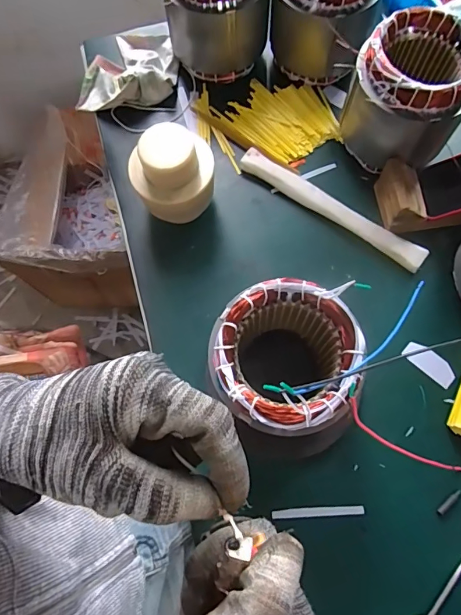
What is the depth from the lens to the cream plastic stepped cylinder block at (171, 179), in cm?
57.3
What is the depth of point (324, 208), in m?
0.610
